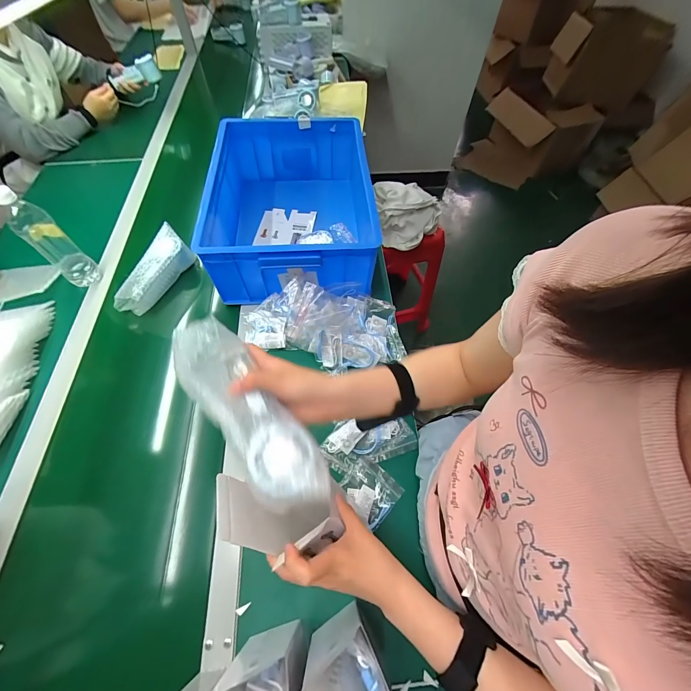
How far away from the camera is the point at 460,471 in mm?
333

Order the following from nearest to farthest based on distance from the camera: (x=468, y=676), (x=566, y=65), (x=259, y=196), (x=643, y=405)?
(x=643, y=405), (x=468, y=676), (x=259, y=196), (x=566, y=65)

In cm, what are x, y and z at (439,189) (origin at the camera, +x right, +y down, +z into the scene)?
(59.6, -99.5, 200.4)

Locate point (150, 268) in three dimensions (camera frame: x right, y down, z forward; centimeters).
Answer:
(-41.1, -16.2, 66.4)

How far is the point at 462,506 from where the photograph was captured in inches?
12.46

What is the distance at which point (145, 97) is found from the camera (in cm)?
107.7

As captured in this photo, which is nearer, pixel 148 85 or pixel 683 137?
pixel 148 85

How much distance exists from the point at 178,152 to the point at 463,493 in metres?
1.46

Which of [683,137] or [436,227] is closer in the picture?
[436,227]

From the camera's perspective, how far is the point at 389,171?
1.92m

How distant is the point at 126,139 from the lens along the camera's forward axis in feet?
3.75

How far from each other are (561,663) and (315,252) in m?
0.56

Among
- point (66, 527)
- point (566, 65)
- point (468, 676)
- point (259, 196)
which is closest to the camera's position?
point (468, 676)

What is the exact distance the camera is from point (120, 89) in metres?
1.01

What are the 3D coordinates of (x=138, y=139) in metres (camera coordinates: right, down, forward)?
(-0.765, -0.763, 1.164)

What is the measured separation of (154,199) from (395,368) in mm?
1312

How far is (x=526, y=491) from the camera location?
8.42 inches

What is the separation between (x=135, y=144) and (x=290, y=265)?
1067mm

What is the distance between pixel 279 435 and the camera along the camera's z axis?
0.28 meters

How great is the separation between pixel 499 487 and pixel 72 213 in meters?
1.57

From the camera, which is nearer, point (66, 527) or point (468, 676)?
point (468, 676)

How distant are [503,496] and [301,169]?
3.055 feet

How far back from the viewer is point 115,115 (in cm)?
101.9
